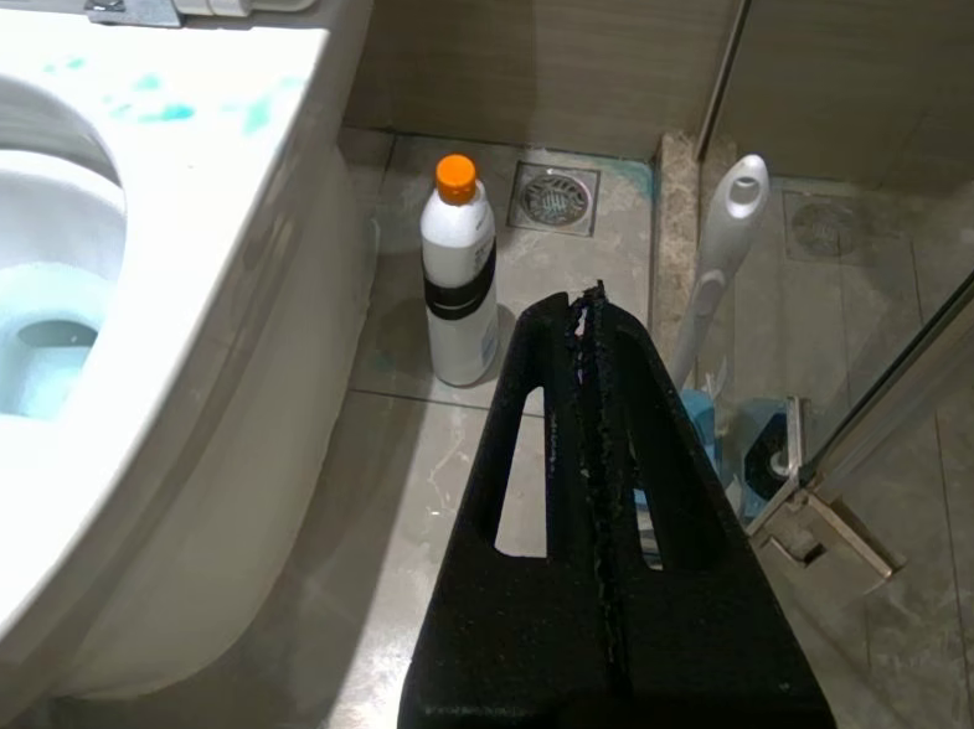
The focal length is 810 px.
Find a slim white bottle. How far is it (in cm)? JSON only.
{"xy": [459, 218], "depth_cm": 63.6}
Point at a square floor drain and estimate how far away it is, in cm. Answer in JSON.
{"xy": [552, 190], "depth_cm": 97.8}
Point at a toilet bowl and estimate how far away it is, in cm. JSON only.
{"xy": [40, 233], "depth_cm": 55.1}
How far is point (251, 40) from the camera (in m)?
0.48
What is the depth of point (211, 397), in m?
0.44
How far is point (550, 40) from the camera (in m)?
0.87
